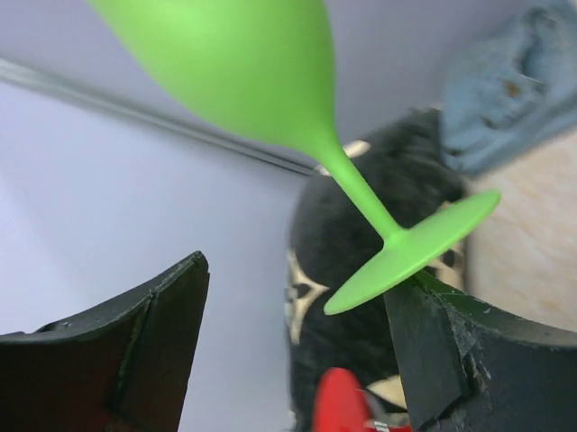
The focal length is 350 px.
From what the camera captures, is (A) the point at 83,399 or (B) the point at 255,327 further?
(B) the point at 255,327

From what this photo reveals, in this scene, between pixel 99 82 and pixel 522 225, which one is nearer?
pixel 522 225

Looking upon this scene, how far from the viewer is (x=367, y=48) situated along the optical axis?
65.0cm

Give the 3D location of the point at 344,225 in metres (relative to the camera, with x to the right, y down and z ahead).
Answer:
(0.078, 0.014, 0.532)

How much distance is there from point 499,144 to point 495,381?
0.54 m

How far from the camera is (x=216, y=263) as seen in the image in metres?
0.74

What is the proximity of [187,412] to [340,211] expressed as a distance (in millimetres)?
420

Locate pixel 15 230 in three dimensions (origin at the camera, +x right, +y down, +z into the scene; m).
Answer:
(-0.467, 0.024, 0.587)

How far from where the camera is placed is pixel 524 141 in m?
0.49

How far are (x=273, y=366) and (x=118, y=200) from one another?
1.480 feet

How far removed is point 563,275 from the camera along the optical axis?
42.4cm

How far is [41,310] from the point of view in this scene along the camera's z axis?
0.55 meters

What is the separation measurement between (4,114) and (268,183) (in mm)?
552

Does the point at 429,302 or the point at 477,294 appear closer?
the point at 429,302

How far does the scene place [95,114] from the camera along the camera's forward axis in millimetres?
756

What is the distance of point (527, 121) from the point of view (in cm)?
48.3

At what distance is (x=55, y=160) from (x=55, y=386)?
75.6cm

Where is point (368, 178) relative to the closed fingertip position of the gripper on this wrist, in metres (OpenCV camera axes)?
(0.116, -0.078, 0.401)

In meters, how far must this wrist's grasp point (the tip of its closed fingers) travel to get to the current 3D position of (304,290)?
0.41

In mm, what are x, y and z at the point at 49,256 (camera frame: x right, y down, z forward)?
(-415, 69, 593)

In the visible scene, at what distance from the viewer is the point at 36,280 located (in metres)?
0.57

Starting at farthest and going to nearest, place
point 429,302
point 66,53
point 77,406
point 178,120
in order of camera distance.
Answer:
point 178,120
point 66,53
point 429,302
point 77,406

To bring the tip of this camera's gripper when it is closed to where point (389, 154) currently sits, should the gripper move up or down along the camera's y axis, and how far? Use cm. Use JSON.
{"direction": "up", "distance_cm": 11.9}

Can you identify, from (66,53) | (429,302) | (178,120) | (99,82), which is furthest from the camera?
(178,120)

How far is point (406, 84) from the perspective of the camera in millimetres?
723

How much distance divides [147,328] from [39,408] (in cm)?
3.3

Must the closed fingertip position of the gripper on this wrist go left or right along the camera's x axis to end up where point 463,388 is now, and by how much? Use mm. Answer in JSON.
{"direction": "right", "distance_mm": 36}
